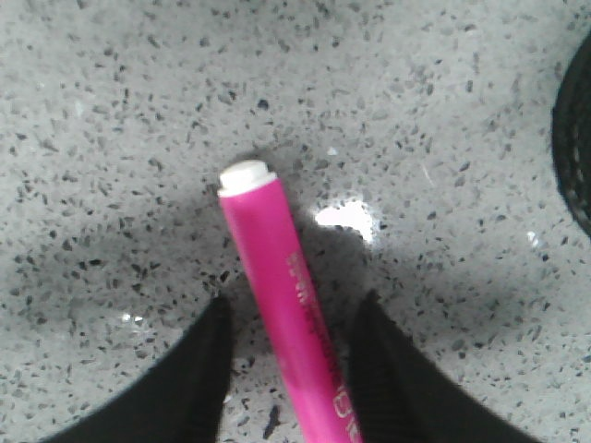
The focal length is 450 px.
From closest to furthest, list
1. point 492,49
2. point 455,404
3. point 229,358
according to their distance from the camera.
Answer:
point 455,404, point 229,358, point 492,49

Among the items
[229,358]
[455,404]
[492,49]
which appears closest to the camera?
[455,404]

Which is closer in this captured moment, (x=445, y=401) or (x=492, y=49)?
(x=445, y=401)

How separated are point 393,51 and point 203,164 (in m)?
0.06

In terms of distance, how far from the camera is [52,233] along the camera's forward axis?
118mm

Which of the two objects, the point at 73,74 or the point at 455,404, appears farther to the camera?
the point at 73,74

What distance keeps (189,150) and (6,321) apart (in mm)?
66

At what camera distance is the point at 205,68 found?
11.5 cm

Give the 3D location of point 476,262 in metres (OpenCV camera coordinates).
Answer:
(0.050, 0.017, 0.128)

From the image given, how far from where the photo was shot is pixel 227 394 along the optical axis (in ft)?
0.33

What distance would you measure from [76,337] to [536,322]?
12.8 centimetres

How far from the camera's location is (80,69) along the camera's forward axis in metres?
0.11

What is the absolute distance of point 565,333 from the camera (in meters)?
0.13

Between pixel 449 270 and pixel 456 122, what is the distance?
41mm

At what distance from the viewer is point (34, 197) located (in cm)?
11.6

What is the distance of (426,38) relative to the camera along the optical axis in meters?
0.12

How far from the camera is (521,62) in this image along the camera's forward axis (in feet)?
0.40

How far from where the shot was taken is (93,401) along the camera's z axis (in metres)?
0.13

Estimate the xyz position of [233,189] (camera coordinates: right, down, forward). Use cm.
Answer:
(-1.5, -0.3, 10.7)

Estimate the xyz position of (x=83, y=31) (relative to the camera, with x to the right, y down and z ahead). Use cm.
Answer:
(-5.1, -4.2, 11.1)

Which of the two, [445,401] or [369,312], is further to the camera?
[369,312]

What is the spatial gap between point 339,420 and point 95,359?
6.7cm

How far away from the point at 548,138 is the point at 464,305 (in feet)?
0.17
